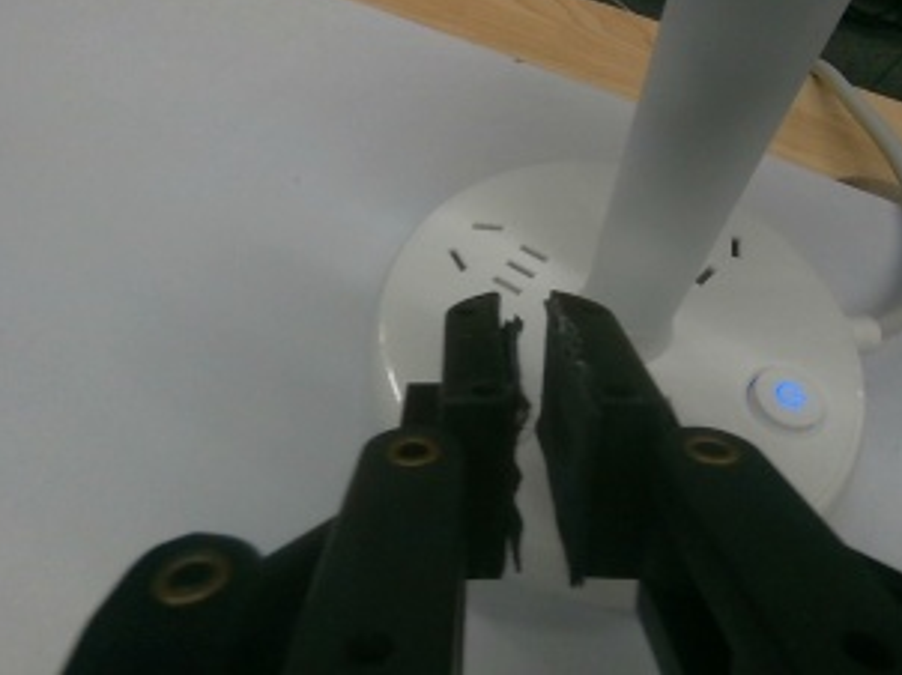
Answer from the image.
[request] What's the small button's width?
[reply] roughly 0.7 inches
